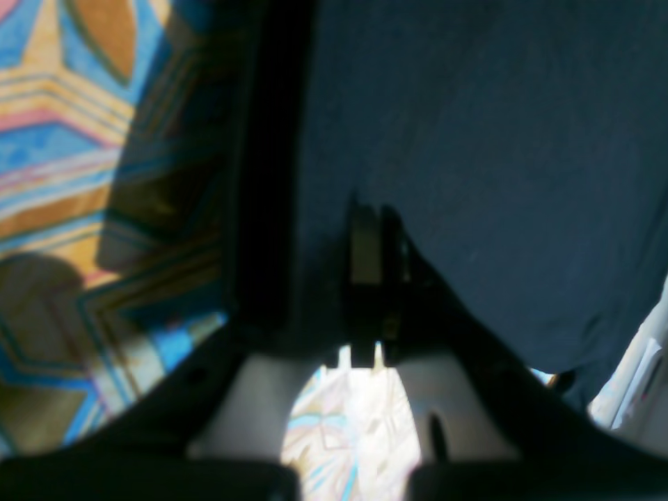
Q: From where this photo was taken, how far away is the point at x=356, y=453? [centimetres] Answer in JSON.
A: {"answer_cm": 16.8}
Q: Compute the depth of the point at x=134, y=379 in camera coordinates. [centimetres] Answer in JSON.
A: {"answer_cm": 10.3}
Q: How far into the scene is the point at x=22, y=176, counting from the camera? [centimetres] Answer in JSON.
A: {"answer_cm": 7.7}
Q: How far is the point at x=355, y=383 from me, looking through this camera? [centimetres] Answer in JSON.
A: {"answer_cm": 15.4}
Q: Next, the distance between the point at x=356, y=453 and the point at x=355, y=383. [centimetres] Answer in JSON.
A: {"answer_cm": 3.9}
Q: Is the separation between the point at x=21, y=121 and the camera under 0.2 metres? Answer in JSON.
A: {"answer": true}
